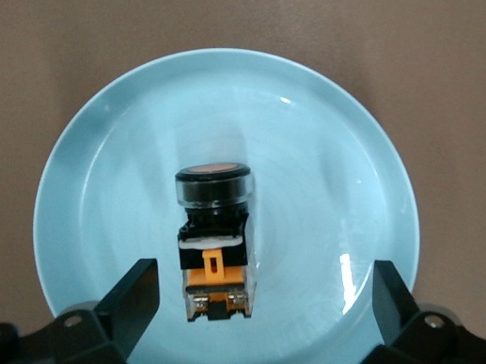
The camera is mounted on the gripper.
[request] Quick check: fingertips to the blue plate at (99,166), along the approach axis, how far in centimetres?
[reply] 2.3 cm.
[request] the orange switch at (214,241) relative to the jaws, all three axes please
Report lengths in centimetres.
[reply] Left by 2.2 cm, up by 2.0 cm, back by 0.5 cm.
[request] Up or down, in the image from the gripper's camera, to point the fingers at the blue plate at (99,166)?
[reply] Up.
[request] Tell me whether the blue plate at (99,166) sits left of the fingers.
[reply] Yes.
